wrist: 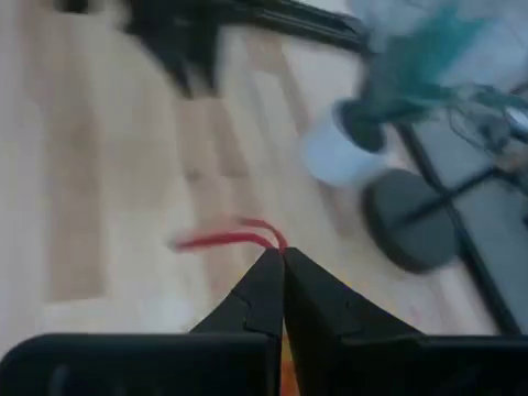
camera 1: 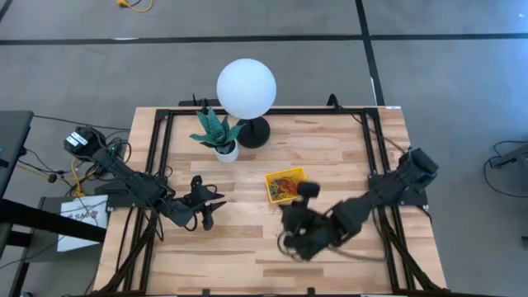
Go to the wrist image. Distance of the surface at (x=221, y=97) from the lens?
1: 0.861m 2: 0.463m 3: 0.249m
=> 2
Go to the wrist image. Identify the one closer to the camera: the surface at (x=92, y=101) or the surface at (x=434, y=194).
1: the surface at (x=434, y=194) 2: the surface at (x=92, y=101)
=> 2
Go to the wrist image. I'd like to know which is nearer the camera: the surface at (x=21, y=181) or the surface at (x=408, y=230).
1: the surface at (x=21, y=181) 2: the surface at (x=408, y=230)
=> 1
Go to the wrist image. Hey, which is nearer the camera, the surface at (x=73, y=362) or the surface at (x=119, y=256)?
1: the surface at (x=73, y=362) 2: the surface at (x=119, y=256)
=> 1
